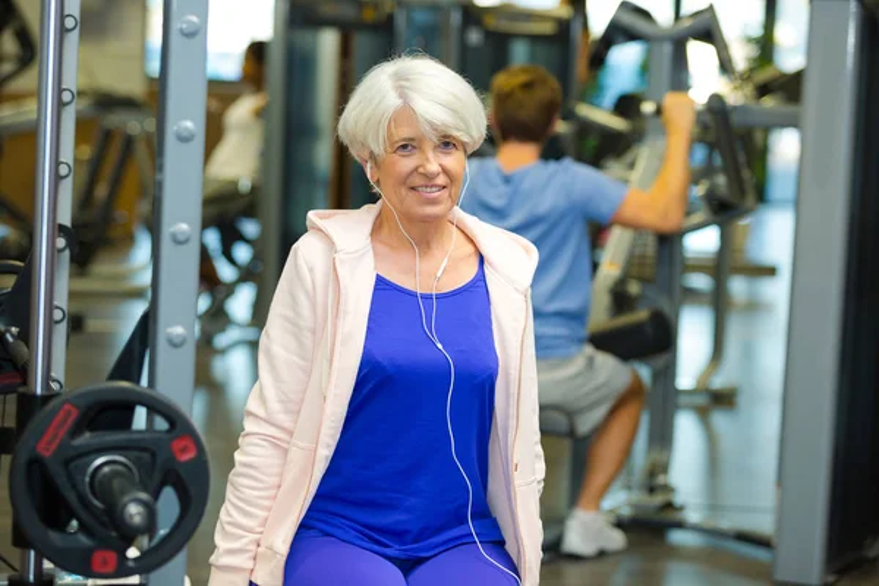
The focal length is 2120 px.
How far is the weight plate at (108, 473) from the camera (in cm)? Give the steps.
Edges: (8, 479), (209, 479)
Real size ≈ 23.0 cm
Size in the image = 209 − 8 = 201 px
Depth = focal length × real size ÷ size in the image = 2120 × 23.0 ÷ 201 = 242.6 cm
